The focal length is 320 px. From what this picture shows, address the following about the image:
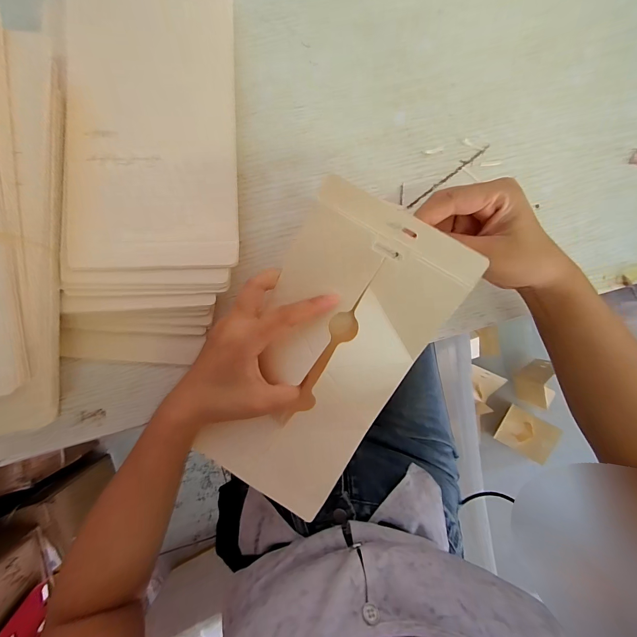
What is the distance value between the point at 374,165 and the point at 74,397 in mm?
349

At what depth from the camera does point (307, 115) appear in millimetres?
298

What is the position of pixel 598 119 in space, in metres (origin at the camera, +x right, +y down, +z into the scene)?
(0.287, -0.204, 0.330)

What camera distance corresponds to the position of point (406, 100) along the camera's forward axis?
308mm

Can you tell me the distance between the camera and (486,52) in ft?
1.023

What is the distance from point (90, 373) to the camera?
0.288 m

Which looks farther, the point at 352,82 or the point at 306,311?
the point at 352,82

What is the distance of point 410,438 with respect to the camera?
18.38 inches

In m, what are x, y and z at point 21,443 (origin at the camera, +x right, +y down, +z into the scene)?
(-0.259, 0.110, 0.282)

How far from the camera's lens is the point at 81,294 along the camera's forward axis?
0.256m

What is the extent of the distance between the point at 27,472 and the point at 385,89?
1007 millimetres

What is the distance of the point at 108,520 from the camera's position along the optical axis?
252mm

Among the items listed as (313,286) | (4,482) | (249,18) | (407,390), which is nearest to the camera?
(313,286)

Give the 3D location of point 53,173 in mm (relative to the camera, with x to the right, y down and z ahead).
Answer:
(-195, -107, 237)

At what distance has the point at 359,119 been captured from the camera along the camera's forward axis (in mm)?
306

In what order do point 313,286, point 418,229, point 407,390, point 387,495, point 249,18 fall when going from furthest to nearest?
1. point 407,390
2. point 387,495
3. point 249,18
4. point 313,286
5. point 418,229

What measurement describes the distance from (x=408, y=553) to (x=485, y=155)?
1.178ft

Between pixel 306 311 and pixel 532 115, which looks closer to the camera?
pixel 306 311

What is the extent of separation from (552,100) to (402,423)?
1.362 feet

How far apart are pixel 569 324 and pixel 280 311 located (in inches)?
8.80

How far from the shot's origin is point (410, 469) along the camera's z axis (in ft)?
1.365

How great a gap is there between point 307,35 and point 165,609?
3.828ft

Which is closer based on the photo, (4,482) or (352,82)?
(352,82)
